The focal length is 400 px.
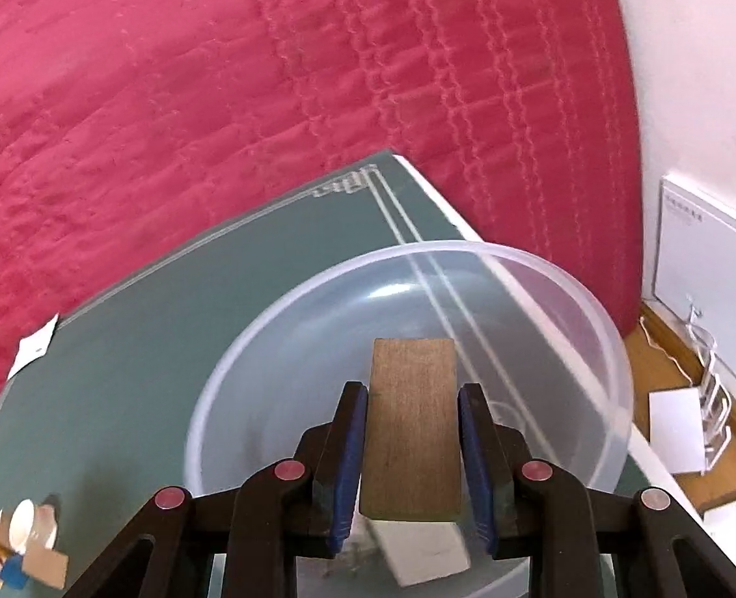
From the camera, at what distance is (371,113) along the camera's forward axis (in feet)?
1.767

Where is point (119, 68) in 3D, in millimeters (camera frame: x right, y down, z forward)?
(-371, -324, 428)

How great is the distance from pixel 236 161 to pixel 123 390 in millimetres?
363

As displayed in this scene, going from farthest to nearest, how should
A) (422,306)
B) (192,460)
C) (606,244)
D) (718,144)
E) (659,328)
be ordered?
(659,328) > (606,244) > (718,144) > (422,306) > (192,460)

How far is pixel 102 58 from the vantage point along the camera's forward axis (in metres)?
0.411

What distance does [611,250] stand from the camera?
74.5 cm

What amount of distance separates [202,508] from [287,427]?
15.8cm

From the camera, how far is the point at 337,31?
46.6 cm

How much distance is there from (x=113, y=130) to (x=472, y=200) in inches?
23.01

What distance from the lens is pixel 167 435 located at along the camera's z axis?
259mm

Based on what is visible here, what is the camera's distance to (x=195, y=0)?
403 millimetres

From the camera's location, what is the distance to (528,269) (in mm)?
210

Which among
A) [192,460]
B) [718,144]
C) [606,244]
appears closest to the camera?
[192,460]

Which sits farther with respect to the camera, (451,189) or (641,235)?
(641,235)

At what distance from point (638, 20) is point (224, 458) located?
2.754 feet

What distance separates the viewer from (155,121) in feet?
1.598

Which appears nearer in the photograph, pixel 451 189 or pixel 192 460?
pixel 192 460

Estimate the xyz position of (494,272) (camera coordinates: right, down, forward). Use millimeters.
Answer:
(76, -16, 233)

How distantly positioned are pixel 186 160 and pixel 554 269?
0.532 metres

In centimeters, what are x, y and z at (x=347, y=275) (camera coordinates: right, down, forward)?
(-1.4, -1.6, 26.8)

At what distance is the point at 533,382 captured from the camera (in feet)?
0.623

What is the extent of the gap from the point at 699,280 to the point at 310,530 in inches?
34.34

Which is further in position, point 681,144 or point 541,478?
point 681,144
